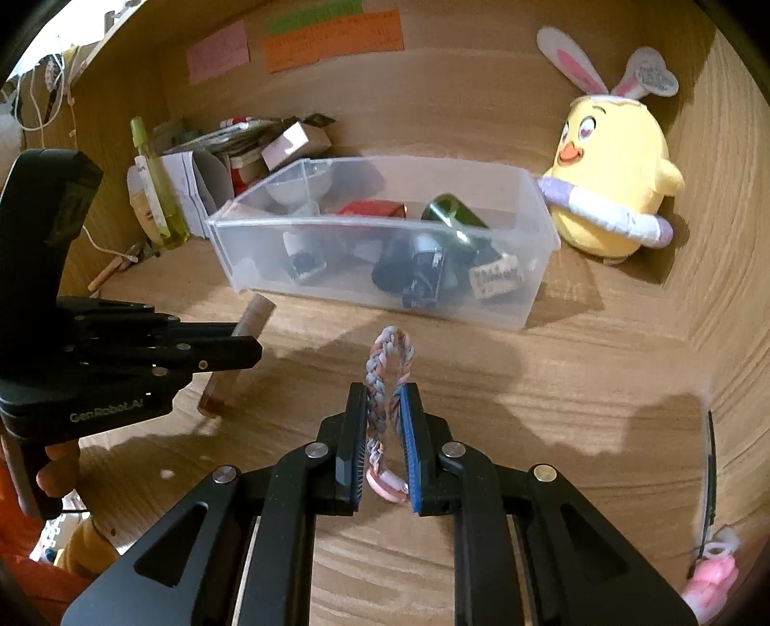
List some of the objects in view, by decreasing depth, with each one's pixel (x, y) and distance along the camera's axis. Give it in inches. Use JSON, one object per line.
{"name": "yellow liquid bottle", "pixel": [173, 230], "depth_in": 14.1}
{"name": "small white box", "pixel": [301, 139], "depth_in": 12.5}
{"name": "red object", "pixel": [374, 208], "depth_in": 11.0}
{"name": "green glass bottle", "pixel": [446, 208], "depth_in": 9.3}
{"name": "clear plastic bin", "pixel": [285, 234], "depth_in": 7.7}

